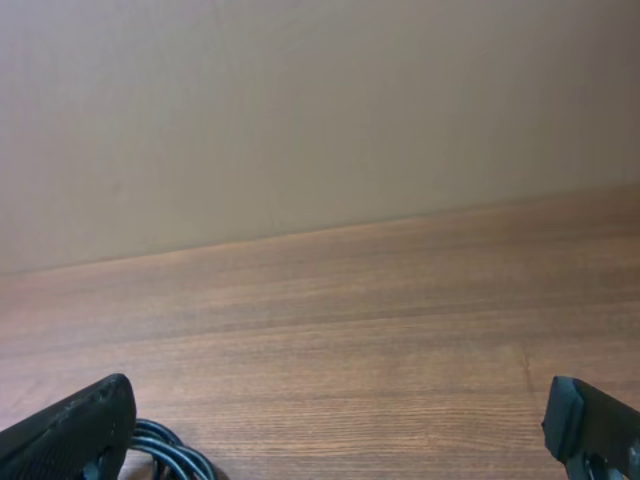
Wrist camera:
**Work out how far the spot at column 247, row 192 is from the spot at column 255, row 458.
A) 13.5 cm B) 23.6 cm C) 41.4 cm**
C) 41.4 cm

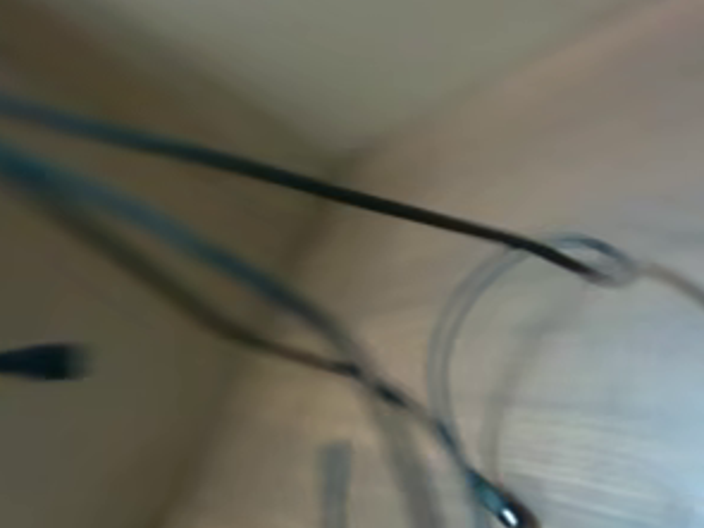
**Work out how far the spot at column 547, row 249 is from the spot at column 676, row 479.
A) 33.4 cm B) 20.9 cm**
B) 20.9 cm

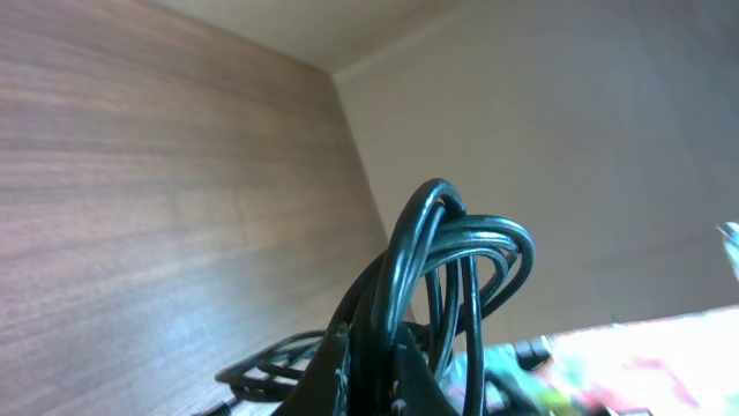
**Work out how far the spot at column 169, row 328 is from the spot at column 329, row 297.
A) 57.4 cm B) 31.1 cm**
B) 31.1 cm

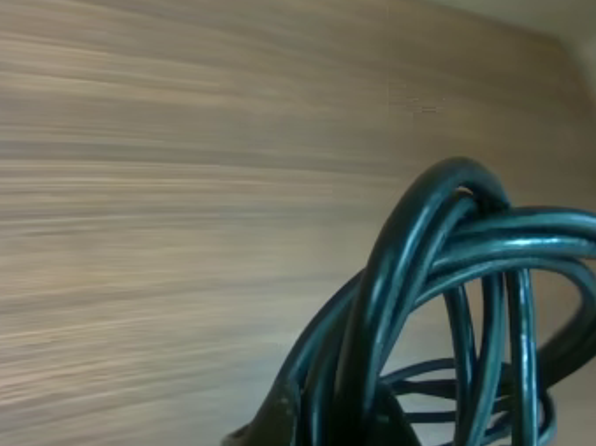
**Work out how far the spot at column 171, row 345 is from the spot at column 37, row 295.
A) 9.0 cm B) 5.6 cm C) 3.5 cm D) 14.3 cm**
A) 9.0 cm

